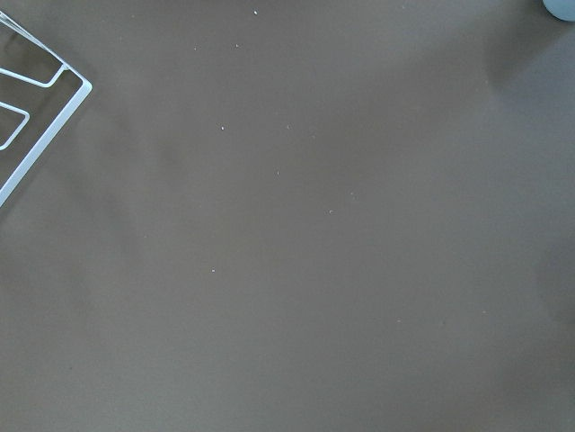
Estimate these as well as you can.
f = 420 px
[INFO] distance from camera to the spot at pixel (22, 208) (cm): 40
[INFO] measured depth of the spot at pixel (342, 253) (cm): 38
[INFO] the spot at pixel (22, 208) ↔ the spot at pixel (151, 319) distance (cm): 16
